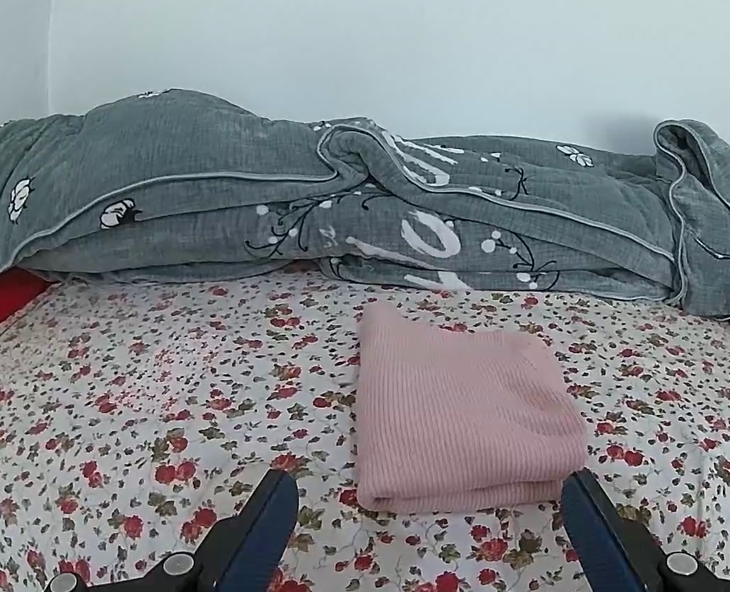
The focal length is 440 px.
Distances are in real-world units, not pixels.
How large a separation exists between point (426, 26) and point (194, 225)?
63.6 cm

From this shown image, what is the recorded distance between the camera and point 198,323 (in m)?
0.592

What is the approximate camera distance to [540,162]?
81.7 cm

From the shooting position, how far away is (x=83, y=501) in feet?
1.018

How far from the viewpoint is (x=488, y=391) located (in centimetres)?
36.7

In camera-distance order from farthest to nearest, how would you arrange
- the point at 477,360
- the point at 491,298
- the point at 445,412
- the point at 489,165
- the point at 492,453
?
the point at 489,165 → the point at 491,298 → the point at 477,360 → the point at 445,412 → the point at 492,453

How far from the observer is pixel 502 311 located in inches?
24.55

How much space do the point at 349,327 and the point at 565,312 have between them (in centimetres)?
33.2

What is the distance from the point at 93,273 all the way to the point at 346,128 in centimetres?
55.1

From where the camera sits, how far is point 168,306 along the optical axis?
2.117 feet

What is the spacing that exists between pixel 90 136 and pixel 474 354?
2.497 feet

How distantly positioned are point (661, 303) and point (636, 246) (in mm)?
129

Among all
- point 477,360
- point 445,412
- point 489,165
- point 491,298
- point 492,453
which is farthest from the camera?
point 489,165

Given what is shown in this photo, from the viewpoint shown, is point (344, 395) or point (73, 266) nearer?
point (344, 395)

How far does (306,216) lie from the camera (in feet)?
2.194

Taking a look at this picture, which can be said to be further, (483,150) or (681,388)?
(483,150)

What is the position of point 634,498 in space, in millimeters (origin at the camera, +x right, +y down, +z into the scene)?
(233, 172, 296)

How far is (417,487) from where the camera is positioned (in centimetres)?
29.2

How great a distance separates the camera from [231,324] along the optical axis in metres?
0.597

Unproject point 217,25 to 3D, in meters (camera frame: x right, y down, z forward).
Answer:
(-0.361, -0.636, 0.829)

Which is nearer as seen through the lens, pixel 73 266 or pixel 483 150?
pixel 73 266

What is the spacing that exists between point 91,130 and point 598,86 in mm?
1070

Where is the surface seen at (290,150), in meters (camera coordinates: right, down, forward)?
(-0.131, -0.249, 0.706)
